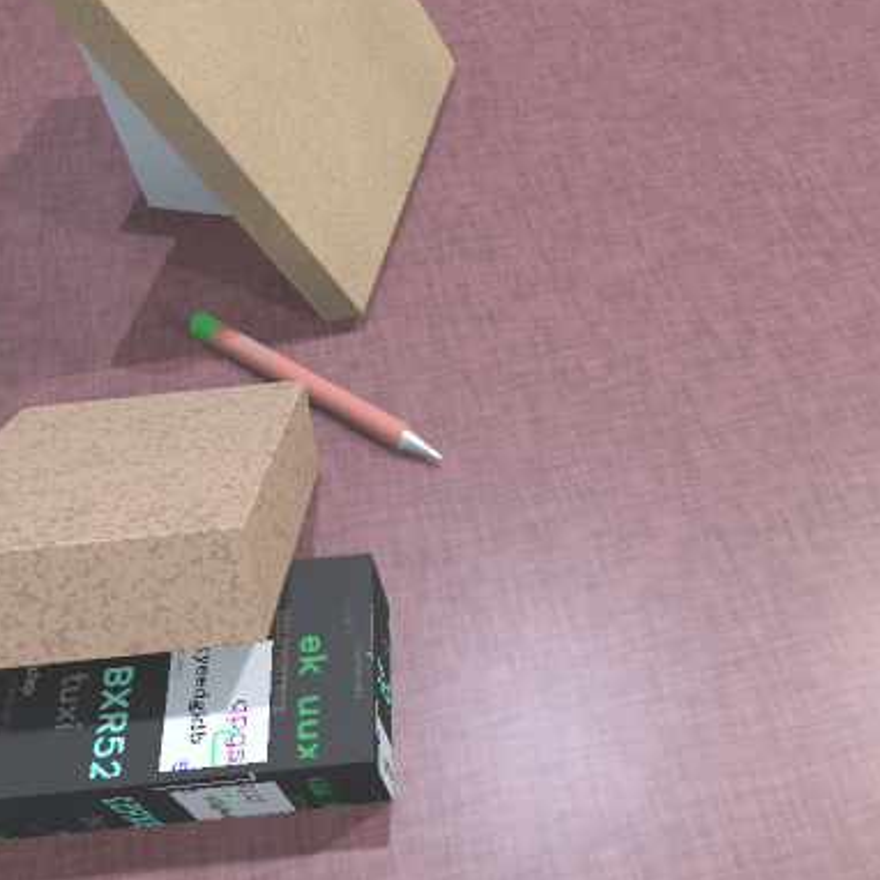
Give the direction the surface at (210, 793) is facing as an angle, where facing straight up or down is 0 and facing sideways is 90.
90°
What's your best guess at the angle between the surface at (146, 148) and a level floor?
90°
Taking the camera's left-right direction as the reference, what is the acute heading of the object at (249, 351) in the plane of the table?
36°
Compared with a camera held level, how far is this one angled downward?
55°
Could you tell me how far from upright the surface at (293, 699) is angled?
90°
